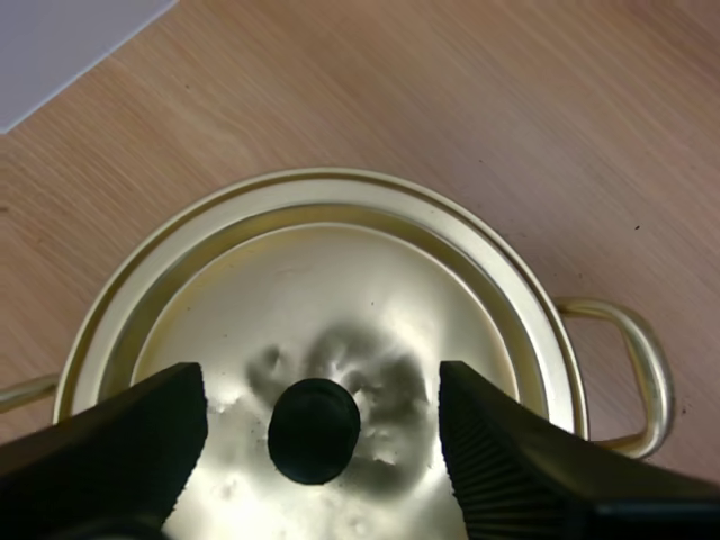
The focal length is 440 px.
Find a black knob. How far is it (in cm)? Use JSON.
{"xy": [314, 430], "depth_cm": 12.1}
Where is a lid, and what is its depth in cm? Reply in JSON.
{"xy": [326, 294], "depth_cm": 15.1}
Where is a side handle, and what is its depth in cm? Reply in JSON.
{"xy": [653, 371], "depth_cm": 13.1}
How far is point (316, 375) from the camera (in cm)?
14.3
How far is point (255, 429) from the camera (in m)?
0.142
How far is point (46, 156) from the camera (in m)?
0.227
